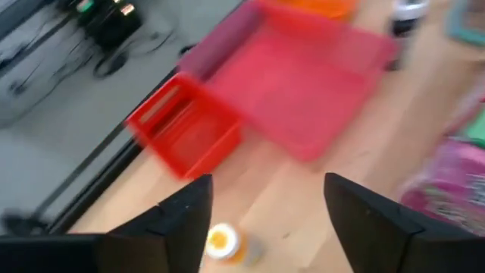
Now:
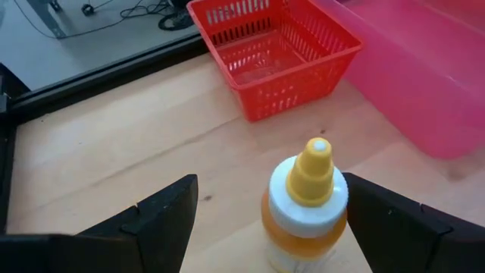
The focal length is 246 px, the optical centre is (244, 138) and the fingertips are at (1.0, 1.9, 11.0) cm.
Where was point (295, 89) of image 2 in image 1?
[218, 155]
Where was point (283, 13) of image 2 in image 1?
[191, 93]
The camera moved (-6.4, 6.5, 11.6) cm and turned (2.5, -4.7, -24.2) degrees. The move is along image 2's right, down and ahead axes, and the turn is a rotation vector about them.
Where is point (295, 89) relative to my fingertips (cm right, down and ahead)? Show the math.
In image 1: (218, 155)
Lens distortion: small
Without the rotation = (218, 155) rotated by (-2.5, 4.7, 24.2) degrees = (231, 157)
Parallax in y = 157 - 89 = 68 px
Pixels from centre = 157 - 138 = 19 px
Depth = (focal length * move down - pixels from centre * move ahead) / parallax = (246 * 6.5 - 19 * 11.6) / 68 = (1599 - 220.4) / 68 = 1378.6 / 68 = 20.3 cm
Right of the camera = (x - centre x) * depth / focal length = (295 - 244) * 20.3 / 246 = 4.2 cm
Down from the camera = (y - centre y) * depth / focal length = (89 - 138) * 20.3 / 246 = -4.0 cm
Offset = (right, down, depth) - fingertips = (4.2, -4.0, 20.3) - (1.0, 1.9, 11.0) = (3.2, -5.9, 9.3) cm
Would the fingertips close on that exact spot? no
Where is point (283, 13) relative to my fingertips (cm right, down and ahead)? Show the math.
In image 1: (191, 93)
Lens distortion: small
Without the rotation = (191, 93) rotated by (-2.5, 4.7, 24.2) degrees = (232, 91)
Parallax in y = 91 - 13 = 78 px
Pixels from centre = 91 - 138 = -47 px
Depth = (focal length * move down - pixels from centre * move ahead) / parallax = (246 * 6.5 - (-47) * 11.6) / 78 = (1599 - (-545.2)) / 78 = 2144.2 / 78 = 27.5 cm
Right of the camera: about 4.4 cm
Down from the camera: about -14.2 cm
Offset = (right, down, depth) - fingertips = (4.4, -14.2, 27.5) - (1.0, 1.9, 11.0) = (3.4, -16.1, 16.5) cm
Would the fingertips close on that exact spot? no
